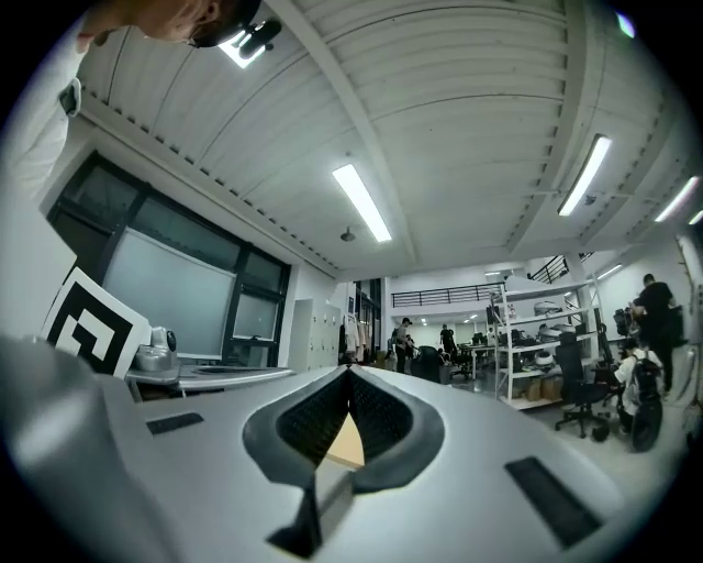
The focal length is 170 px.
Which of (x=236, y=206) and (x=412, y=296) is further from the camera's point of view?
(x=412, y=296)

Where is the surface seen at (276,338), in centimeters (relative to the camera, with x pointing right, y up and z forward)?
(-125.2, -89.9, 261.9)

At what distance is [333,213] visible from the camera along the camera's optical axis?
7.089ft

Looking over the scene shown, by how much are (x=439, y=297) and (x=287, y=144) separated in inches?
197.08

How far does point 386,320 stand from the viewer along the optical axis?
4.870 meters

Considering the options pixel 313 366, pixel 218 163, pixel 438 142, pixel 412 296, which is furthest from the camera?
pixel 412 296

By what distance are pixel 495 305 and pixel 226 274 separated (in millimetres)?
4370

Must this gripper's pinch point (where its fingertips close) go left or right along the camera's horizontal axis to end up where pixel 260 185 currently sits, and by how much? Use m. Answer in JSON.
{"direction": "left", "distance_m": 1.052}

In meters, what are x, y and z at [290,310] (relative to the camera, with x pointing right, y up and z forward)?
(-1.010, -0.434, 2.713)

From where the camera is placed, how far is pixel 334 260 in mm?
3489

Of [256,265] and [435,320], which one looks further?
[435,320]

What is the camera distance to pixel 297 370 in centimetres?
229.8

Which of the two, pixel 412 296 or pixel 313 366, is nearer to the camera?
pixel 313 366

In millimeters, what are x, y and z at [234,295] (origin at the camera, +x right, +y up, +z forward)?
(-1625, -143, 2067)

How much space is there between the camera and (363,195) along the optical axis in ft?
4.679

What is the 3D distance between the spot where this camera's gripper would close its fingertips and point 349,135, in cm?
171.3

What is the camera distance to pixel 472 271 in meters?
4.432

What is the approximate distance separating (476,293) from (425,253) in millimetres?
2792

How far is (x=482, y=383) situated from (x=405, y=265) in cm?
291.1

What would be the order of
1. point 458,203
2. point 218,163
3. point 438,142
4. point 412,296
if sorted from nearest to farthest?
point 438,142
point 218,163
point 458,203
point 412,296

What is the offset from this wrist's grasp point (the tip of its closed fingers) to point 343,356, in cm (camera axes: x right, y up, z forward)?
(-15.3, -158.2, 351.5)

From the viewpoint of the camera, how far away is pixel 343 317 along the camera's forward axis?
388.7 cm

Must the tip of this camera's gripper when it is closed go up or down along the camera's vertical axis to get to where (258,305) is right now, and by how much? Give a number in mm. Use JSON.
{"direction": "down", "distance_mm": 271}

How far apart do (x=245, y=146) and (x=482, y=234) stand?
11.154 feet

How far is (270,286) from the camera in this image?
9.187 ft

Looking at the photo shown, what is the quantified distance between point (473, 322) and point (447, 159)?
516.8 centimetres

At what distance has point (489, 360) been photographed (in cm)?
401.5
